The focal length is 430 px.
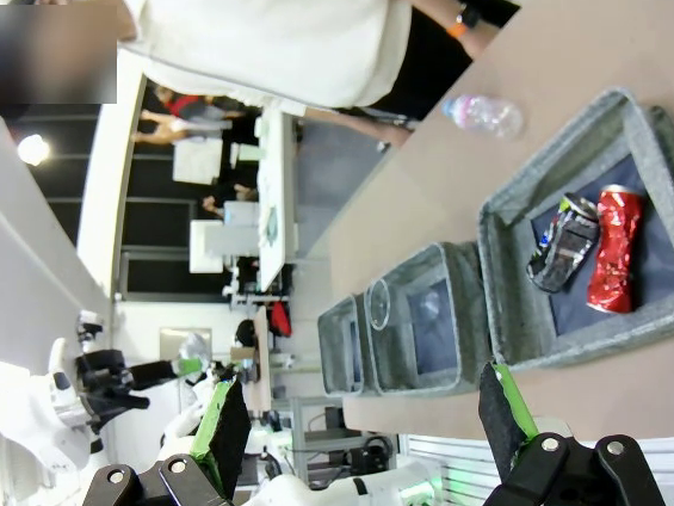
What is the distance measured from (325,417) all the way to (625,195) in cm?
276.8

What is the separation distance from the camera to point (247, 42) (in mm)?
767

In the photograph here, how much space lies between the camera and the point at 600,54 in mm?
420

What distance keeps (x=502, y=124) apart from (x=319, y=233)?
3879 millimetres

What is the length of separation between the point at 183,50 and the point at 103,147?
6853mm

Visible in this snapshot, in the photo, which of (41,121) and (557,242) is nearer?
(557,242)

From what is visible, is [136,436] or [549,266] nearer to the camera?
[549,266]

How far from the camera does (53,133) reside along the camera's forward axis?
20.198 ft

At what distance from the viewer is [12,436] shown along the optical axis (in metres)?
0.49

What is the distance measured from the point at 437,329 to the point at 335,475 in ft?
6.86

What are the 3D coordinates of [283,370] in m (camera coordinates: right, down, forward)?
(-0.314, 0.678, 2.470)

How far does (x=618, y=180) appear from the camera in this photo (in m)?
0.40

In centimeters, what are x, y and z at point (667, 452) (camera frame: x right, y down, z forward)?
(43.4, 25.9, 41.2)

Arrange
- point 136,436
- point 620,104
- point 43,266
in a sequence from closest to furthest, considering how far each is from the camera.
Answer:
point 620,104 < point 43,266 < point 136,436

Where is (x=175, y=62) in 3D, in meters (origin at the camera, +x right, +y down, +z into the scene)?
(-0.329, -0.389, 0.798)

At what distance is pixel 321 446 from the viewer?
228.9cm

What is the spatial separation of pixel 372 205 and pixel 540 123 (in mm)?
563

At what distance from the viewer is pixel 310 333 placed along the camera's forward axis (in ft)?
14.19

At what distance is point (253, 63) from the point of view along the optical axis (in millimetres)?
808

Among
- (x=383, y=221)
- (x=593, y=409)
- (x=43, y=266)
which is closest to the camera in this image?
(x=593, y=409)

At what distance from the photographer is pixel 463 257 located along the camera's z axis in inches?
24.85

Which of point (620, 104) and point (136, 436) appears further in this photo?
point (136, 436)

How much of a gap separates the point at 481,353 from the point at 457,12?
22.83 inches
